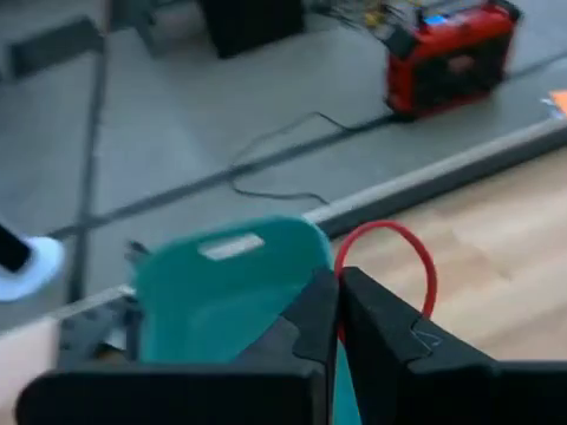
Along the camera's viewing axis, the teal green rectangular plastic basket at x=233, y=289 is 0.33m out.
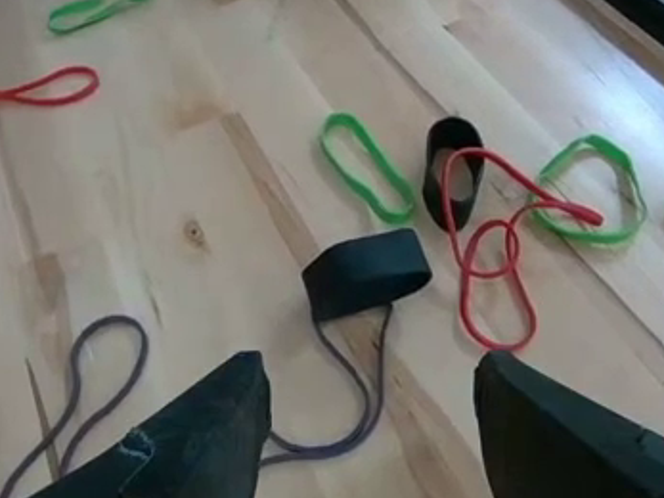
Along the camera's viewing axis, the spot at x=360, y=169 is 0.30m out.
